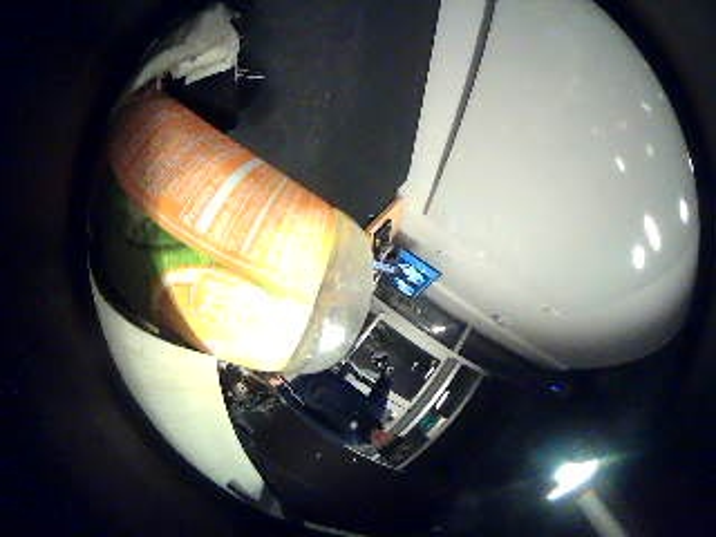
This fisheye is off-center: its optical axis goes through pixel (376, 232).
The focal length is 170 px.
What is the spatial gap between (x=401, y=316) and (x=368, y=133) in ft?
5.757

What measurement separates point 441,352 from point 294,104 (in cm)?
203.6

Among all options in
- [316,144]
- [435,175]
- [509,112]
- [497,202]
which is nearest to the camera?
[316,144]

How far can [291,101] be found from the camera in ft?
0.709

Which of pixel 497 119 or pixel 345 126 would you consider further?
pixel 497 119

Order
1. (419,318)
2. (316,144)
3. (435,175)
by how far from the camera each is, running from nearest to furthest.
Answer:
(316,144) → (435,175) → (419,318)

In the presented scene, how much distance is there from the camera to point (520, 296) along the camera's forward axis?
889 mm

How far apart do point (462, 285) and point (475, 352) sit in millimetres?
1171

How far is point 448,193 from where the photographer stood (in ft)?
2.569

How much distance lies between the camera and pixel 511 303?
982mm

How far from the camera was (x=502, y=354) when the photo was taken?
1513 mm

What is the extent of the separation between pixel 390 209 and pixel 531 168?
2.224 feet

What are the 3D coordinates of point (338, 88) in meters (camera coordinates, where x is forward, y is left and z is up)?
(0.272, 0.109, 0.295)

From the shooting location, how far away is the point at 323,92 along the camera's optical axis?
0.253 m

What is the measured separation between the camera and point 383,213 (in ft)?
2.928

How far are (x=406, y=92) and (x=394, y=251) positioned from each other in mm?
1164

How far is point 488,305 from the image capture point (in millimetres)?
1165

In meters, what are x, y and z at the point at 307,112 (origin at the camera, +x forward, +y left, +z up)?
(0.256, 0.159, 0.224)

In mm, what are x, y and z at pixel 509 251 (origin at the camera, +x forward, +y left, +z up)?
(763, -593, -98)

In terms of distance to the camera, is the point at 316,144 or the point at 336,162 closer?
the point at 316,144

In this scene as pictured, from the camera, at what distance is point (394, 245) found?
1.429 m

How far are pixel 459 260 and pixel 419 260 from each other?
0.872ft
